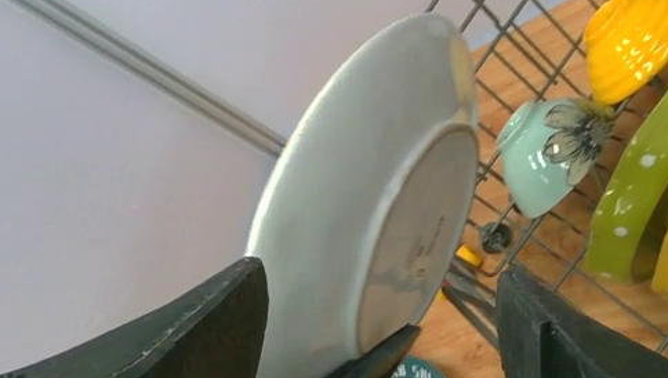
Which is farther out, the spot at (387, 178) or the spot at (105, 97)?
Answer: The spot at (105, 97).
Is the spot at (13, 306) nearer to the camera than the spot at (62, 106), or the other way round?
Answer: The spot at (13, 306).
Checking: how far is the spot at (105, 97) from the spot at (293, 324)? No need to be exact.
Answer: About 78 centimeters.
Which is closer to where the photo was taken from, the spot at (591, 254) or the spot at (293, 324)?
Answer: The spot at (293, 324).
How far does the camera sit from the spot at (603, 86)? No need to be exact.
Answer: About 49 centimeters.
